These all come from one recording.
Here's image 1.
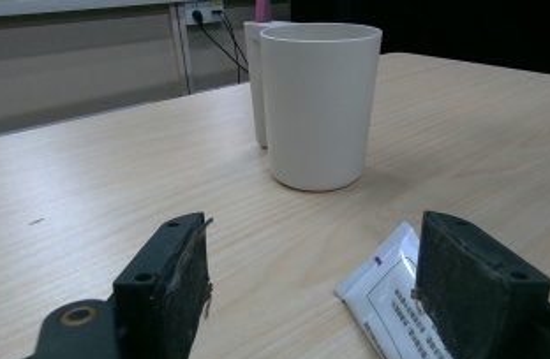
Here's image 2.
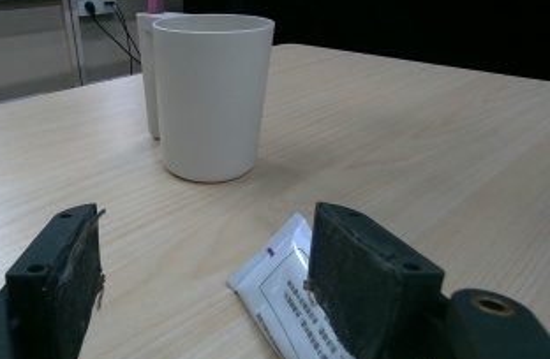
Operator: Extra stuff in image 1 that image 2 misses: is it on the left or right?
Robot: left
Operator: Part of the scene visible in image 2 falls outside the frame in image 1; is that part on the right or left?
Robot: right
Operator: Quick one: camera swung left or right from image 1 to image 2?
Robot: right
